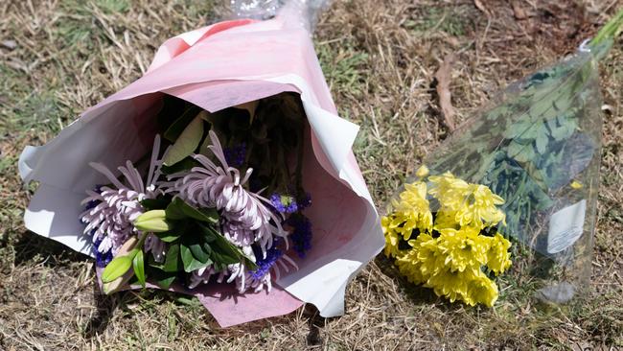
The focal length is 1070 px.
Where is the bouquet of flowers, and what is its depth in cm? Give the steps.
Location: (528, 175)
Endpoints: (468, 302), (620, 11)
Span in pixels = √((620 - 468)² + (302 - 11)²) = 328 px
Actual span ≈ 41.5 cm
Distance from the camera = focal length · actual span / span in pixels = 1070 · 41.5 / 328 = 135.4 cm
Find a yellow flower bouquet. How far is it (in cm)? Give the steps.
Location: (448, 237)
Endpoints: (404, 184), (496, 298)
Span in pixels = √((496 - 404)² + (298 - 184)²) = 146 px
Actual span ≈ 18.2 cm
Distance from the camera = focal length · actual span / span in pixels = 1070 · 18.2 / 146 = 133.4 cm
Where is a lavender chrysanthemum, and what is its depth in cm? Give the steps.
Location: (228, 199)
Endpoints: (193, 156), (272, 240)
Span in pixels = √((272 - 193)² + (240 - 156)²) = 115 px
Actual span ≈ 13.7 cm
Distance from the camera = focal length · actual span / span in pixels = 1070 · 13.7 / 115 = 127.5 cm
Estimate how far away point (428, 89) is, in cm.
158.0
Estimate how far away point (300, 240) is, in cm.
134.0
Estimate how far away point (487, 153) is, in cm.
135.1
